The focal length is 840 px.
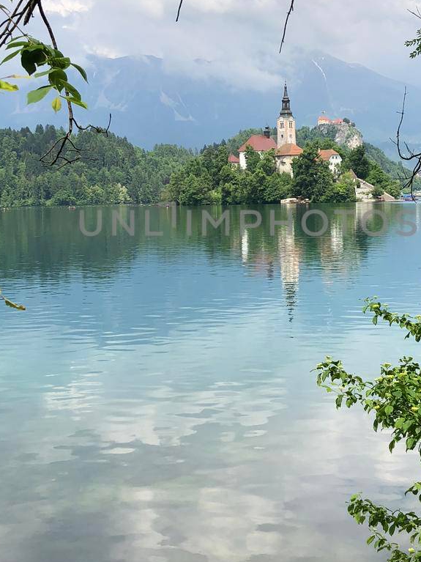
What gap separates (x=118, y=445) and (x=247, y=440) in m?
1.88

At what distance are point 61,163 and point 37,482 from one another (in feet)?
22.5

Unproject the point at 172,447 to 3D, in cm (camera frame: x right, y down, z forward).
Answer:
(-54, 238, 1232)

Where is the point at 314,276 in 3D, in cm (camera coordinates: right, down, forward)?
(439, -20, 3524)

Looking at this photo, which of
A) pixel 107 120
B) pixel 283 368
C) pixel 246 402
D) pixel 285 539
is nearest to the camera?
pixel 107 120

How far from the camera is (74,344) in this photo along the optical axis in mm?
20891

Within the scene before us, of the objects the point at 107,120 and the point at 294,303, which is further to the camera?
the point at 294,303

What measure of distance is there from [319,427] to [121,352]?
7875mm

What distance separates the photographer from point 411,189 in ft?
19.2

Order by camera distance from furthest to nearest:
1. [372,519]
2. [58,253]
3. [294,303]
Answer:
1. [58,253]
2. [294,303]
3. [372,519]

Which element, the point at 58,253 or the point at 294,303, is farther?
the point at 58,253

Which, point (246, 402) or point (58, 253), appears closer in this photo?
point (246, 402)

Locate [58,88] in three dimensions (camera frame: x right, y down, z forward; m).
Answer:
(-0.36, -0.46, 1.99)

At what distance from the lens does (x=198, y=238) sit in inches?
2428

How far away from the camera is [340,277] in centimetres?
3461

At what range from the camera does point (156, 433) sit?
514 inches

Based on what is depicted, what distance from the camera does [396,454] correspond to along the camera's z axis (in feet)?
39.6

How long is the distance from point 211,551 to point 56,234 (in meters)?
60.7

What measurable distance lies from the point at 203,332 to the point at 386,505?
13.2 meters

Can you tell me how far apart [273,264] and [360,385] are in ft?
120

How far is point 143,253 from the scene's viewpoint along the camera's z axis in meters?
48.8

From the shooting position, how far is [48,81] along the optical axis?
6.64ft

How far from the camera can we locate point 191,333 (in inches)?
884
